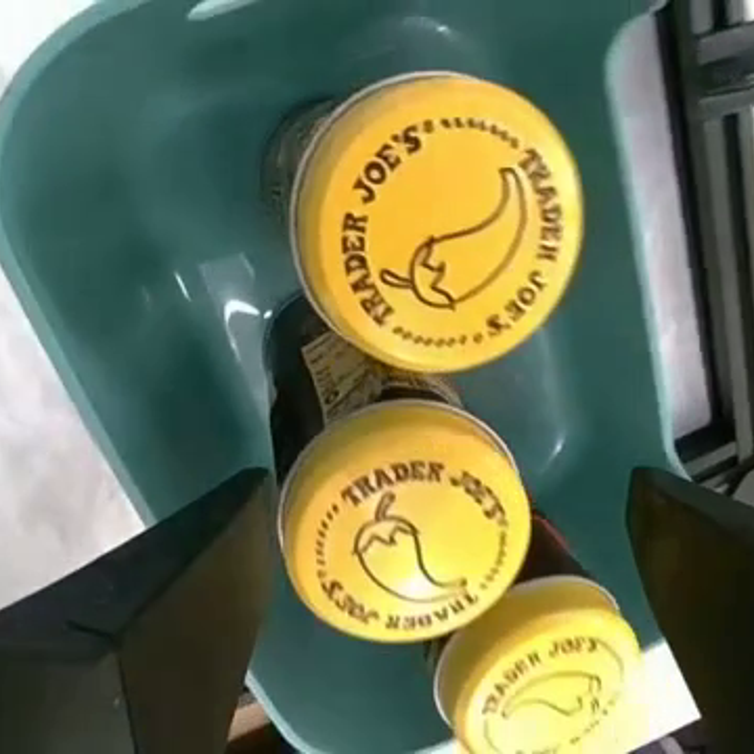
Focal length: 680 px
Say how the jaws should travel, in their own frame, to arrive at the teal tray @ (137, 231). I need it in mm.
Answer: Left by 84 millimetres; up by 27 millimetres; forward by 102 millimetres
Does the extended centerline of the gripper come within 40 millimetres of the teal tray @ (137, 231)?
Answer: No
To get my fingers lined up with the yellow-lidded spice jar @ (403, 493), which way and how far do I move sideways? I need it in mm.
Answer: Left by 8 millimetres
